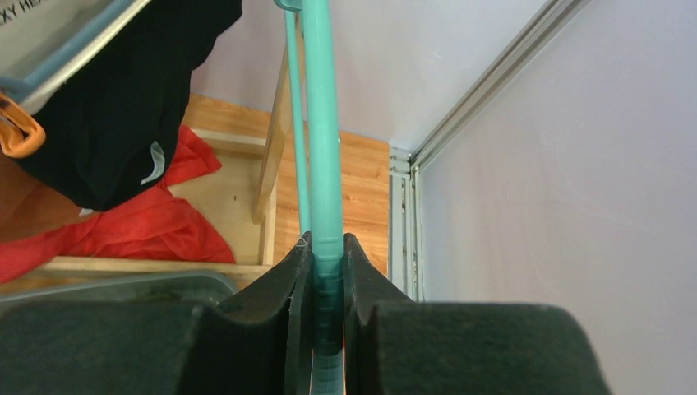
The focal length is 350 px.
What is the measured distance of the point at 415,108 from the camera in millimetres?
678

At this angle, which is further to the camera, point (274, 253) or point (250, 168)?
point (250, 168)

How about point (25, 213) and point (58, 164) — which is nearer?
point (58, 164)

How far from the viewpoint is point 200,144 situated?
0.58 metres

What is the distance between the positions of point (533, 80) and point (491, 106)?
89 mm

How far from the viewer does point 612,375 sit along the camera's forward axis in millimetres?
323

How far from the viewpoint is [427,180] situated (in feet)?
2.47

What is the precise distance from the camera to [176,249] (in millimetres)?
505

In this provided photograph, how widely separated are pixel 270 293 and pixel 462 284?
0.54 metres

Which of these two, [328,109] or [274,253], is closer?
[328,109]

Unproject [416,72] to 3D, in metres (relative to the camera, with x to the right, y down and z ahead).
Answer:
(0.121, -0.209, 0.600)

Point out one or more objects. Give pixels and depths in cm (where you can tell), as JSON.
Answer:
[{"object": "bare teal hanger", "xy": [319, 123]}, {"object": "black brief", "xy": [115, 108], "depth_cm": 25.9}]

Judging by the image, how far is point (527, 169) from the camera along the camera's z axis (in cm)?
48.2

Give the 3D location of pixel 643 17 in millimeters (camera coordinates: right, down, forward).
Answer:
(311, -185, 366)

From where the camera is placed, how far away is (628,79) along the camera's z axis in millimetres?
367

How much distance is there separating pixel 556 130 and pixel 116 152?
480 millimetres

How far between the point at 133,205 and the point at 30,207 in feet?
0.70

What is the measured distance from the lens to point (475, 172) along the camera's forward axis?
599mm
